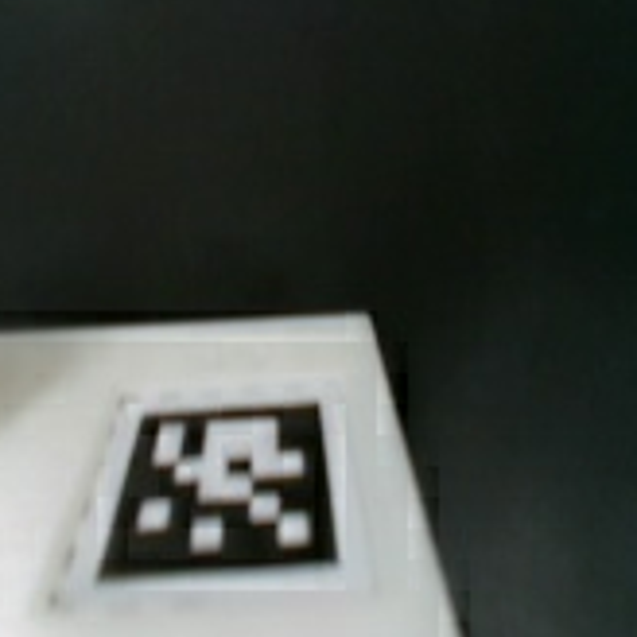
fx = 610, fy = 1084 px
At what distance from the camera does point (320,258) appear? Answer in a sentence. That's 93 mm.
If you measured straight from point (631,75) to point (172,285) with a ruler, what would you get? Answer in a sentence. The distance is about 70 mm.
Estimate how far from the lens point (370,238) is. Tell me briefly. Around 93 mm.
